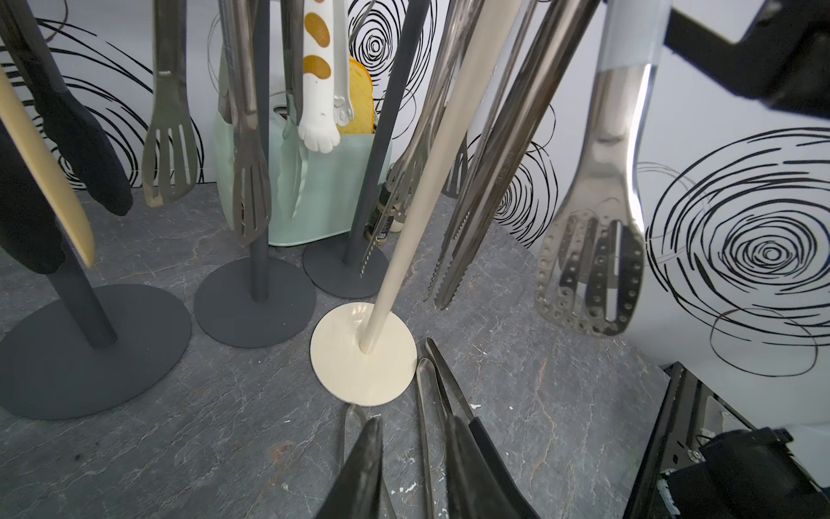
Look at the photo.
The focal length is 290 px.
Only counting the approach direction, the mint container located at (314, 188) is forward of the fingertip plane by 34.5cm.
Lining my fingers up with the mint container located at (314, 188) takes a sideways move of 13.6cm left.
